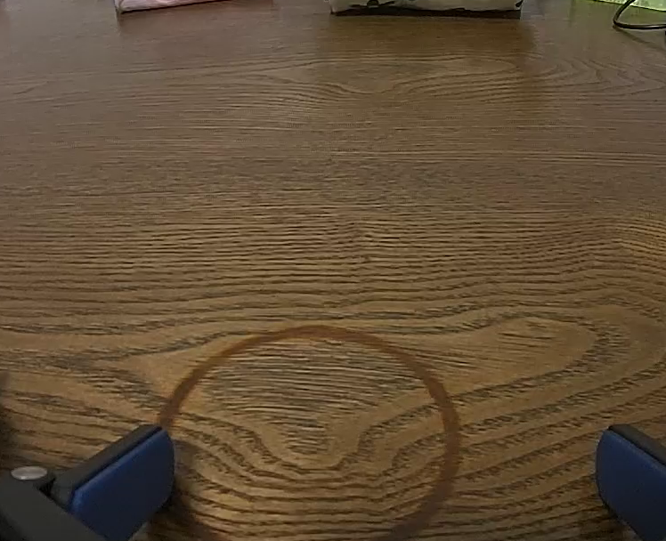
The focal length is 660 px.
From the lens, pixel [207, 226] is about 9.5 in away.
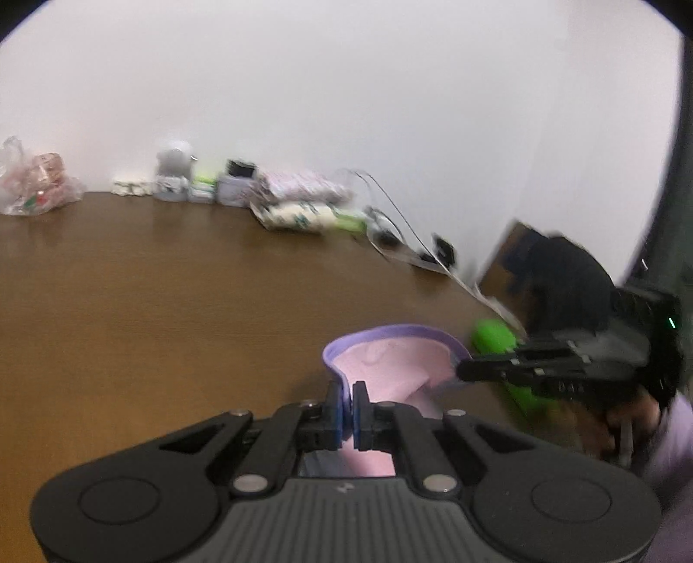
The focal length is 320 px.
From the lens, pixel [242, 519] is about 1.8 in away.
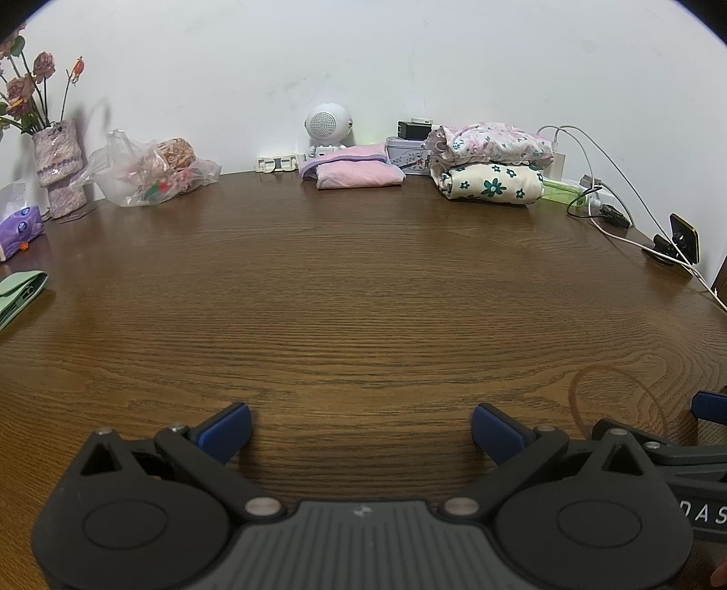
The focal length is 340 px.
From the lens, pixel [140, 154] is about 16.8 in away.
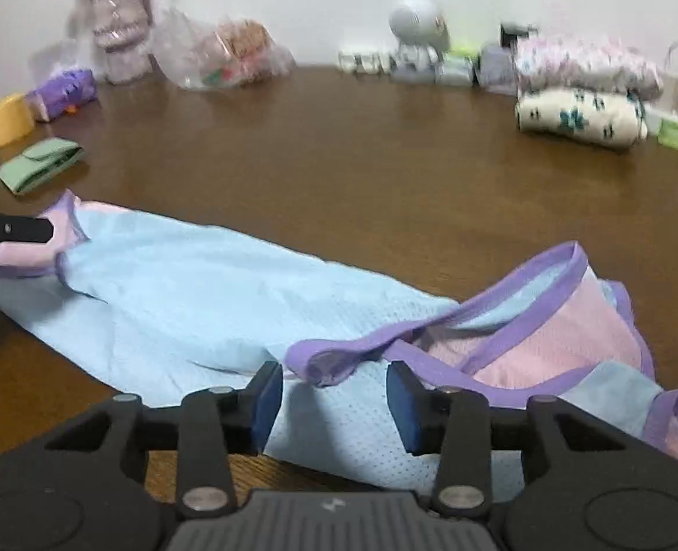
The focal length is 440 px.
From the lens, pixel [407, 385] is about 4.3 in away.
